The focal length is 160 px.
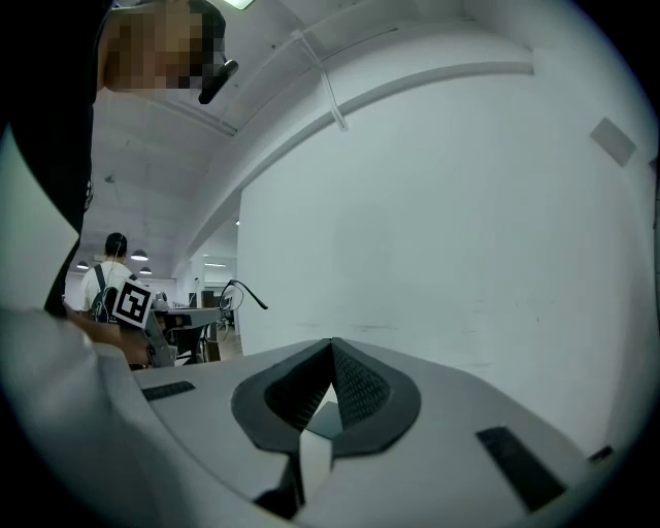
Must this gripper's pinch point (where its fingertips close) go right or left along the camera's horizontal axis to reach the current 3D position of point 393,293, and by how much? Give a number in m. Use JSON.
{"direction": "right", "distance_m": 0.214}

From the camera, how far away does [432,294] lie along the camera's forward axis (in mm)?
432

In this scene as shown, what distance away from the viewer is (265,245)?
0.929 meters

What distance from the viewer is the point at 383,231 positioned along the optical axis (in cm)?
54.3

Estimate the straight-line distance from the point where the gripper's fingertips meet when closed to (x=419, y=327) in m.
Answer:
0.469

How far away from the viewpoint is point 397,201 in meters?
0.521

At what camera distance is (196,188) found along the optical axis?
112.17 inches

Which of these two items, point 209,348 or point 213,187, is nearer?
point 209,348

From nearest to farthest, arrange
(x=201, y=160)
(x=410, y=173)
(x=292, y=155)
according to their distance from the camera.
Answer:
(x=410, y=173), (x=292, y=155), (x=201, y=160)

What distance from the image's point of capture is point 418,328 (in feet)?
1.448

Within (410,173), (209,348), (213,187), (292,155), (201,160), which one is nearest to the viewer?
(410,173)

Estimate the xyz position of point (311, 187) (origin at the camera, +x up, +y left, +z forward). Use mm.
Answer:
(382, 104, 764)

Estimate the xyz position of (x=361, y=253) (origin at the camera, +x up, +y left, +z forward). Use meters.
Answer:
(0.027, -0.111, 0.579)

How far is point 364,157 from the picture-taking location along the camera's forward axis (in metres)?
0.613

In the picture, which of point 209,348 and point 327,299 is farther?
point 209,348

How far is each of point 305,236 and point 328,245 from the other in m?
0.147

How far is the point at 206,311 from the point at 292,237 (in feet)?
1.961

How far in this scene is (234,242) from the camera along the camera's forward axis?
4.231 metres

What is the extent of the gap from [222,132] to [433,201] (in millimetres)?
2889

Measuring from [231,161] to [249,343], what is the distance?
81.03 inches

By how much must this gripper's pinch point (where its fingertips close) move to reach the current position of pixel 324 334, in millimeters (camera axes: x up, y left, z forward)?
(-267, 26, 526)

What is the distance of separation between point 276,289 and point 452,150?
1023mm

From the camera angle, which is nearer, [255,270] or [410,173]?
[410,173]

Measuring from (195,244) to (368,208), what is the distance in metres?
3.377

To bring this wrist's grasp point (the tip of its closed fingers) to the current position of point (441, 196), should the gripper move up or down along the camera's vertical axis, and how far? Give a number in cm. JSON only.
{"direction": "up", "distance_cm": 26.8}

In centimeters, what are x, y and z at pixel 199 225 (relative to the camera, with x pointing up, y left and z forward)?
(56.0, 211.2, 201.5)

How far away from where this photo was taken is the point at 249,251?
104.3 cm
